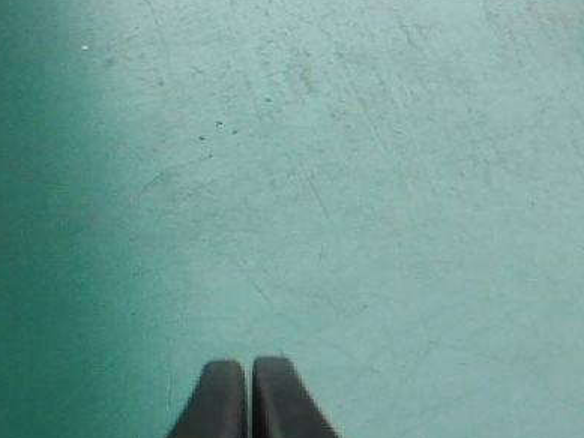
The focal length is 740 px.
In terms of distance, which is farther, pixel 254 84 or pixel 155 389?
pixel 254 84

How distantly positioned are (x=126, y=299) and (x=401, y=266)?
0.118 m

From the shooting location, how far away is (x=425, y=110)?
387mm

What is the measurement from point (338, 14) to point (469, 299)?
20.4cm

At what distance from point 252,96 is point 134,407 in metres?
0.181

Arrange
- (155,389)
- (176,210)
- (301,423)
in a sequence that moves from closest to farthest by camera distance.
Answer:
(301,423) → (155,389) → (176,210)

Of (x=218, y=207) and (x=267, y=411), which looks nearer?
(x=267, y=411)

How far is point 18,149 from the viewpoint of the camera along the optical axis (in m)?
0.361

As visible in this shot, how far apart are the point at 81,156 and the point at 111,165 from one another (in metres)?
0.017

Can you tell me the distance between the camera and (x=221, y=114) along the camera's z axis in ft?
1.249

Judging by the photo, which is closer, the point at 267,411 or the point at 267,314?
the point at 267,411

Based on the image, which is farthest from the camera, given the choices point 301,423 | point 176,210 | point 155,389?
point 176,210

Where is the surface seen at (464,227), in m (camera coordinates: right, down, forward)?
(0.077, 0.004, 0.337)

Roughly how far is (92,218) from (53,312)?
0.051 metres

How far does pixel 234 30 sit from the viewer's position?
427 mm

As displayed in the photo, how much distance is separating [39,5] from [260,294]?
0.808 feet

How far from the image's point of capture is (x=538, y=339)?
30.2cm

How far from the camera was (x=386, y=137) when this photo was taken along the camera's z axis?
37.4 cm

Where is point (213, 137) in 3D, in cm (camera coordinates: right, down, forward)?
(-3.9, -4.1, 37.0)

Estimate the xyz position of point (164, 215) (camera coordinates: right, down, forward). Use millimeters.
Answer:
(-58, -2, 336)

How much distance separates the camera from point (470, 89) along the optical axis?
1.305 feet

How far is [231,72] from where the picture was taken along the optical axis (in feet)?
1.319

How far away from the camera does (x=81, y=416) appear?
274mm
